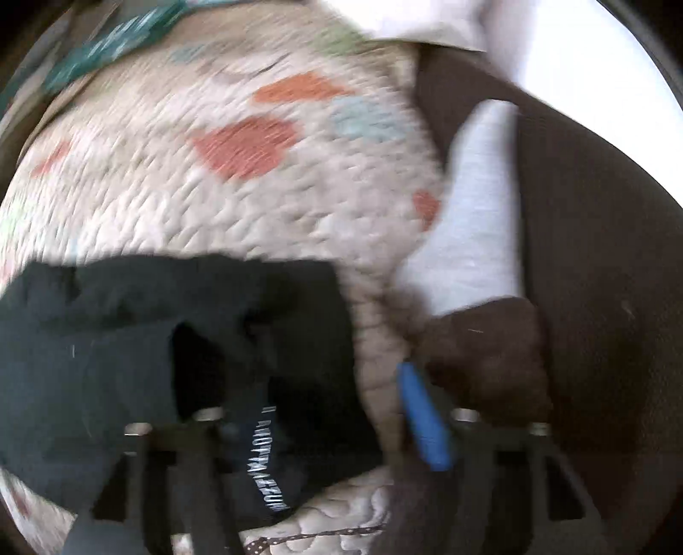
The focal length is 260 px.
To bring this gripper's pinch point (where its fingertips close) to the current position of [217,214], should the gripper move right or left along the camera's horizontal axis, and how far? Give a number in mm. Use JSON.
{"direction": "left", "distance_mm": 95}

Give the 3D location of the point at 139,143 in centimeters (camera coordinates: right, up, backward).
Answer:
(-21.7, 16.4, -18.9)

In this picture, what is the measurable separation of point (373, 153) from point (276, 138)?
3.64 inches

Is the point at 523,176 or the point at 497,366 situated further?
the point at 523,176

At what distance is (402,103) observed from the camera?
26.9cm

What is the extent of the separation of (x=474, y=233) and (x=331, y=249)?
108mm

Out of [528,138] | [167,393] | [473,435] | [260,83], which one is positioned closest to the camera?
[473,435]

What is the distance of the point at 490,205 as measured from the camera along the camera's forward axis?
0.17 m

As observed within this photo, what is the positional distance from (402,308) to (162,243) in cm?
19.5

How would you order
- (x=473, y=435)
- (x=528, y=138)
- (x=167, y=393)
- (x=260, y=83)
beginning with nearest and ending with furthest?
1. (x=473, y=435)
2. (x=167, y=393)
3. (x=528, y=138)
4. (x=260, y=83)

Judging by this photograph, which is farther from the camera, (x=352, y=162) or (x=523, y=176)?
(x=352, y=162)

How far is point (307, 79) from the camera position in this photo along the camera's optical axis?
9.68 inches

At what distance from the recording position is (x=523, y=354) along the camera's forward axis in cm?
11.8

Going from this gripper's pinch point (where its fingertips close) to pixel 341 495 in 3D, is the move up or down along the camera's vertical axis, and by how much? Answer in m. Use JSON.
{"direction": "down", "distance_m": 0.094}

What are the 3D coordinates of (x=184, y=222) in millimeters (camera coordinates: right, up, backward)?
(-124, 58, -180)

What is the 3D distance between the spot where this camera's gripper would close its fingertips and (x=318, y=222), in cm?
11.2

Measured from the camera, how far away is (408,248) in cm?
21.0

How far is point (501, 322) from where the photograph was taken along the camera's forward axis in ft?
0.43

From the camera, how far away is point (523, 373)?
0.11 m

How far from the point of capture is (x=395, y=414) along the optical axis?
0.512 ft

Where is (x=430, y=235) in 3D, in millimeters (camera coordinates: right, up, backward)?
(76, 48, -201)

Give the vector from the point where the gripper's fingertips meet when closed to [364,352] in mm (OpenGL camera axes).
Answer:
(16, -2, -39)

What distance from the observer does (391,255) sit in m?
0.20

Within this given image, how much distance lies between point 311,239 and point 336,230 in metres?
0.02

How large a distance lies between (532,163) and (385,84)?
0.809 ft

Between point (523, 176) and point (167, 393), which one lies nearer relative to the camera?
point (167, 393)

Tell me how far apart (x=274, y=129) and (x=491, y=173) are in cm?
20.0
